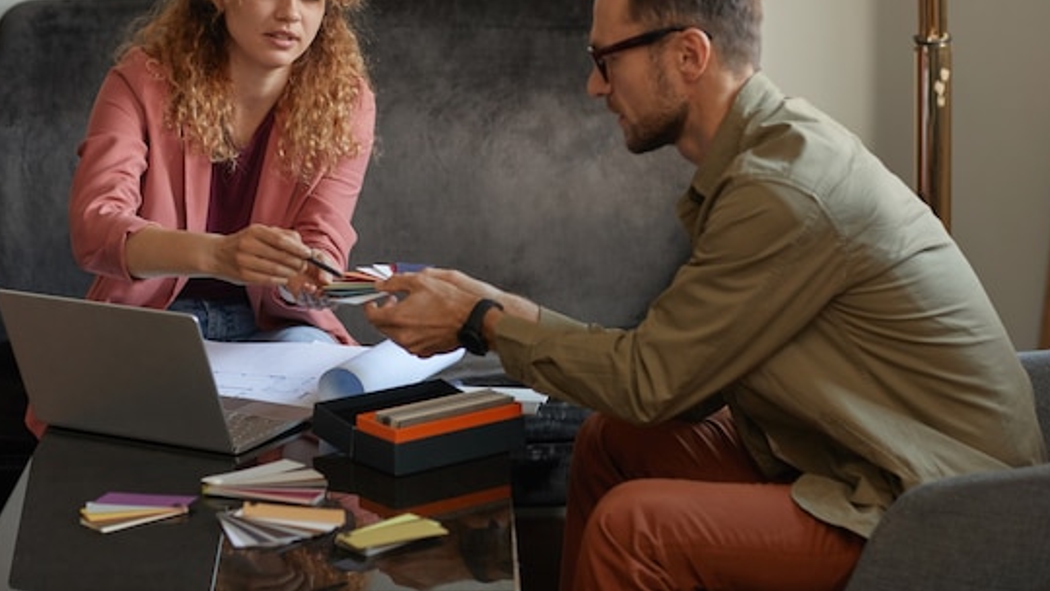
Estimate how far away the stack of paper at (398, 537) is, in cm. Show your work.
Endpoints: (341, 547), (436, 520)
Real span ≈ 10.4 cm
Span in the image = √((436 - 341)² + (547 - 520)²) = 99 px
Focal length ≈ 1660 px
Distance from the camera = focal length × real span / span in the image = 1660 × 10.4 / 99 = 174.4 cm
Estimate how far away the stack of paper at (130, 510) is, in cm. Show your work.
Endpoints: (79, 512), (189, 512)
Real span ≈ 12.1 cm
Span in the image = 189 - 79 = 110 px
Distance from the camera = focal length × real span / span in the image = 1660 × 12.1 / 110 = 182.6 cm
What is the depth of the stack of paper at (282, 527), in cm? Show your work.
Endpoints: (220, 524), (345, 524)
Real span ≈ 13.6 cm
Span in the image = 345 - 220 = 125 px
Distance from the camera = focal length × real span / span in the image = 1660 × 13.6 / 125 = 180.6 cm
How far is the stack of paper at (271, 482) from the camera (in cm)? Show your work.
Endpoints: (202, 479), (327, 490)
Real span ≈ 14.4 cm
Span in the image = √((327 - 202)² + (490 - 479)²) = 125 px
Distance from the camera = focal length × real span / span in the image = 1660 × 14.4 / 125 = 191.2 cm
